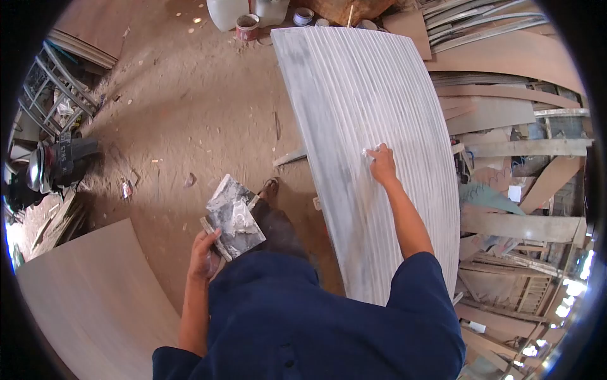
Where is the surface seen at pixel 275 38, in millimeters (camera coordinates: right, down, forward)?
(-99, -541, 532)

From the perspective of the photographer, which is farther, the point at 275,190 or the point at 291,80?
the point at 275,190

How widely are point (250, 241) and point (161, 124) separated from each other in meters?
1.319

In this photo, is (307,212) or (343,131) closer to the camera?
(343,131)

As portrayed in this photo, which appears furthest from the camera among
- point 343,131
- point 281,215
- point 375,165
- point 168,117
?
point 168,117

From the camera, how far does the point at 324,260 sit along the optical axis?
4.699ft

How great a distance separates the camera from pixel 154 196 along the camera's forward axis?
3.676 ft

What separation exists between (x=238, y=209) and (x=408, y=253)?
14.80 inches

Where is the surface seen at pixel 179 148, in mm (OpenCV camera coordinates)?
(-876, -302, 1153)

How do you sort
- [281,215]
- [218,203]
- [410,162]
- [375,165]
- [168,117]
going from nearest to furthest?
[218,203] → [375,165] → [410,162] → [281,215] → [168,117]

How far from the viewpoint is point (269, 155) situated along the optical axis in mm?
1294

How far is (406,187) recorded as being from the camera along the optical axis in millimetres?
672

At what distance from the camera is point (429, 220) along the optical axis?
28.18 inches

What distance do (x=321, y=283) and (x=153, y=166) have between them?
1367 mm

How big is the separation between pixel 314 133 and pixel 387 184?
0.267m

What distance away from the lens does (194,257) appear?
33.4 centimetres

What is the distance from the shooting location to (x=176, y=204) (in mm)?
1151

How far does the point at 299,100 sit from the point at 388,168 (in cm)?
34.5

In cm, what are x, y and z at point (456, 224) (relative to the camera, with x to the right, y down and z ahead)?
(79.4, 17.7, 76.8)

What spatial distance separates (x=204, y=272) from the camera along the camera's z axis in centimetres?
34.5

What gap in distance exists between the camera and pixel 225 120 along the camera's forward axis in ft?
3.959

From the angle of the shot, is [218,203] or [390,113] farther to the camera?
[390,113]

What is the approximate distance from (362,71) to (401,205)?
0.519 m
